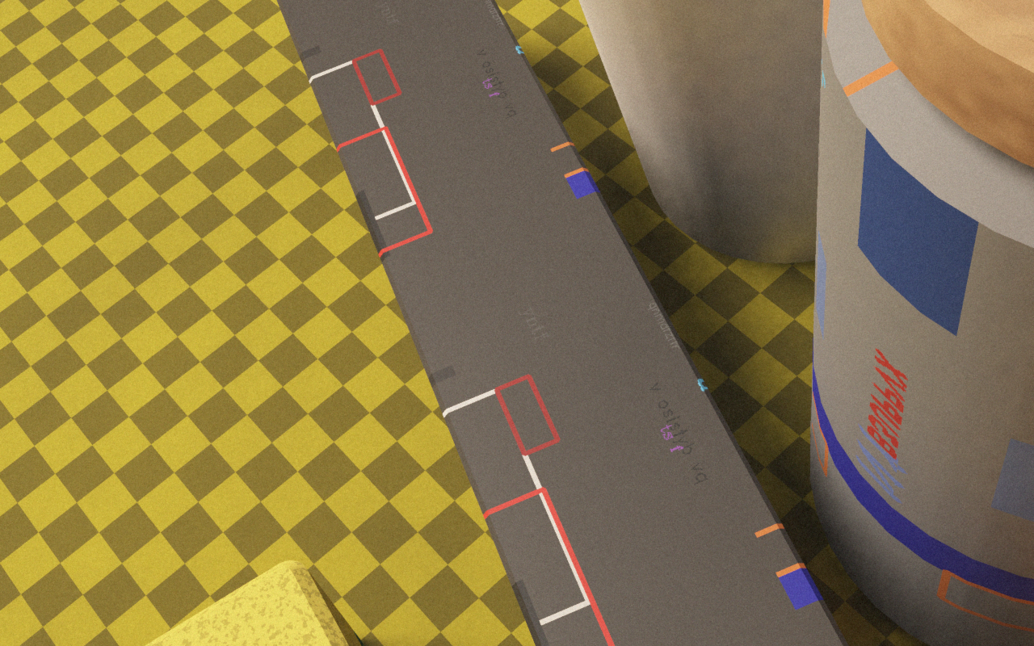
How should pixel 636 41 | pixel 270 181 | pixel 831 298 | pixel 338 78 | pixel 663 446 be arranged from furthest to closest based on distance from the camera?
pixel 270 181, pixel 338 78, pixel 636 41, pixel 663 446, pixel 831 298

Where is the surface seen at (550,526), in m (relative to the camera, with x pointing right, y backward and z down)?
(0.005, -0.185, 0.028)

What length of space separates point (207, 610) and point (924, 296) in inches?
4.65

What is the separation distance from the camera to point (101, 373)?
0.897 ft

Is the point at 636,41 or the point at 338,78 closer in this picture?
the point at 636,41

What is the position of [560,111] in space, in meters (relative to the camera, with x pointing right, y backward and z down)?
(0.009, -0.291, -0.046)

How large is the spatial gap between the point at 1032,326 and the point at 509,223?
0.100 meters

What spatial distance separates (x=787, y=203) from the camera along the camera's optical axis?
23.9 cm

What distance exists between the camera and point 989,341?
13.8 centimetres

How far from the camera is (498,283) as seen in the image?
0.686ft

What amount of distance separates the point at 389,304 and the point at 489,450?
83 mm

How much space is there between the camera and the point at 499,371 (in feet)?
0.657

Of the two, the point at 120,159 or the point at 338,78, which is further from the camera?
the point at 120,159

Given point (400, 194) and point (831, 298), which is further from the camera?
point (400, 194)

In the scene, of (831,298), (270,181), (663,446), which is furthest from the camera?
(270,181)

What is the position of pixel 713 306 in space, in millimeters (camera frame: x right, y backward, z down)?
(38, -258, -3)

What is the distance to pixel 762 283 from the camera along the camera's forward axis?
259 millimetres

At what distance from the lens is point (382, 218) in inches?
8.67

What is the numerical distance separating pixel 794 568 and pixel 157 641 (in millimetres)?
95

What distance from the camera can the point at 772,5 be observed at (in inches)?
7.45

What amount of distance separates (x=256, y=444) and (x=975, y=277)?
16.1 centimetres

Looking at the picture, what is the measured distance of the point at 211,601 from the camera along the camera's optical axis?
0.242 metres

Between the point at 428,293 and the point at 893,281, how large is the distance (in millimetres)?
85
